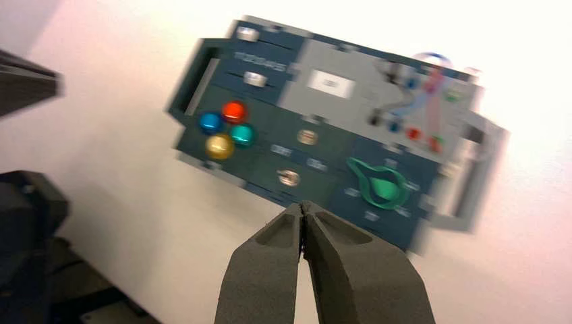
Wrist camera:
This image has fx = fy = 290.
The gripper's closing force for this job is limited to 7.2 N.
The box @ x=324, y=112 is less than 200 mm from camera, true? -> No
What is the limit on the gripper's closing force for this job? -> 7.2 N
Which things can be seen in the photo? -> Board with handles, colored buttons, wires, green cord, gripper fingers
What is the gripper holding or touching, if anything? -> The gripper does not appear to be holding anything.
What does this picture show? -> A robot gripper is above a pale surface, where a dark board with handles, colored buttons, wires and a green cord lies.
